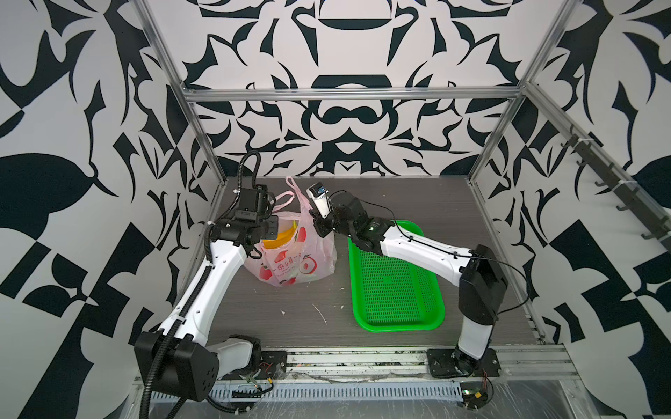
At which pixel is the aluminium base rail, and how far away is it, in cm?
(328, 364), 76.6 cm
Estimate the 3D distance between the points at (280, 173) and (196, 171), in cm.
35.8
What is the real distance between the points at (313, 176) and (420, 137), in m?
0.52
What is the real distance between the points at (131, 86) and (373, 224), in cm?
76.7
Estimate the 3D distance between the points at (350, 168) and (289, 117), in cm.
37.1
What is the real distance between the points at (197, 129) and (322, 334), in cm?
89.4
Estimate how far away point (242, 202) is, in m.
0.59
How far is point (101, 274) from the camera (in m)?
0.63
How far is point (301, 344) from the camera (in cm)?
79.3
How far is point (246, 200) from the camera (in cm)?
59.3
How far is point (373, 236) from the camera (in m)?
0.60
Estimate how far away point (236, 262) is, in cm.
50.9
